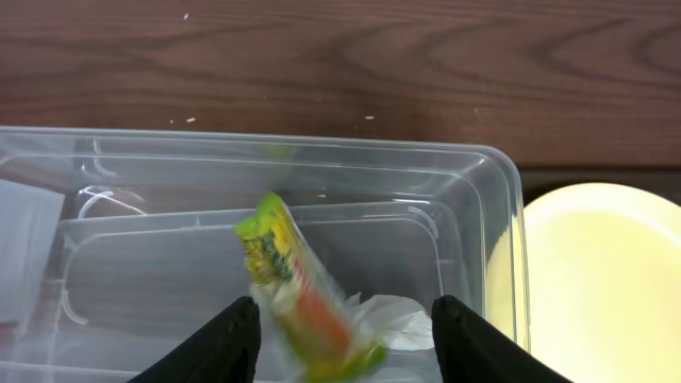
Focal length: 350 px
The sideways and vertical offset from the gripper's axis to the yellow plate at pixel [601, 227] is 19.9 centimetres right and 6.8 centimetres down.
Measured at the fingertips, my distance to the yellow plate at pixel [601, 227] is 26.1 centimetres.
